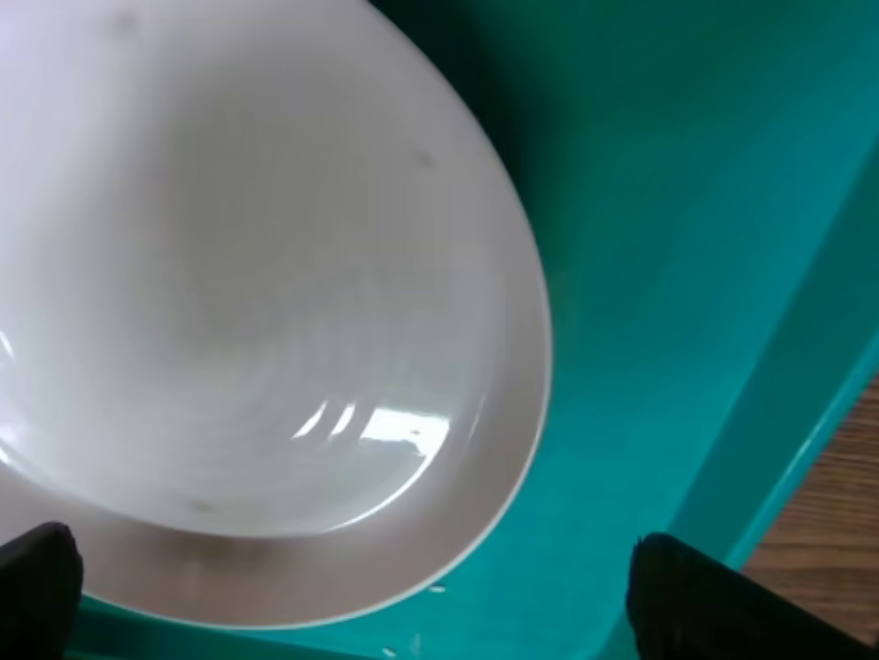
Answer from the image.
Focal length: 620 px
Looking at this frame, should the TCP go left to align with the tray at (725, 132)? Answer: No
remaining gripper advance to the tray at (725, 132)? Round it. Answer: 0.06 m
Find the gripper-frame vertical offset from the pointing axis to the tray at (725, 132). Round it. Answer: 0.06 m up
